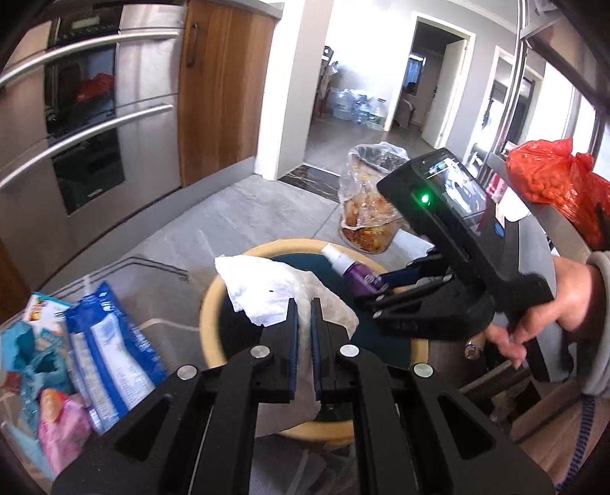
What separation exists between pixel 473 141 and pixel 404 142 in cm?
115.1

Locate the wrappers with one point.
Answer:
(103, 358)

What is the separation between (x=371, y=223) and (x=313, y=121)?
2.201 meters

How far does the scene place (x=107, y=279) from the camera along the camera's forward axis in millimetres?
254

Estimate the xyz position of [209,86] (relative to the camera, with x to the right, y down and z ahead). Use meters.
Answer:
(-0.295, -0.522, 0.573)

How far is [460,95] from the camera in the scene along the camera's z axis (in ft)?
7.034

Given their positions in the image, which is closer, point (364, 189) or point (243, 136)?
point (364, 189)

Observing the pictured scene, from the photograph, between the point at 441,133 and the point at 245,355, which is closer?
the point at 245,355

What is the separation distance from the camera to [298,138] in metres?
1.076

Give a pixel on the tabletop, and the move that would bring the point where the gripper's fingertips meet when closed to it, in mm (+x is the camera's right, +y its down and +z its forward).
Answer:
[160,282], offset (-217, 15, 181)

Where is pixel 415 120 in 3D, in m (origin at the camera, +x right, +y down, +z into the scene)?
(2.302, -2.627, 3.814)

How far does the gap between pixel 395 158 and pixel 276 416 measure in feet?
2.682

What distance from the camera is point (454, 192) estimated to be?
0.347 feet

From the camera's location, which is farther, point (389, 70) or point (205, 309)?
point (389, 70)

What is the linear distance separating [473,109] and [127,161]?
3719mm

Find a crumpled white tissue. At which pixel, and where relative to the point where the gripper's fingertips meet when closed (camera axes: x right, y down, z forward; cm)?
[263,289], offset (-2.2, -1.2, 0.1)

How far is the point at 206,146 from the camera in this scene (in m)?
0.713

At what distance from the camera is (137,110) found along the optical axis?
1.336 feet

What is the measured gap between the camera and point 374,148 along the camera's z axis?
28.49 inches

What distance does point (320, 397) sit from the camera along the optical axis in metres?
0.064
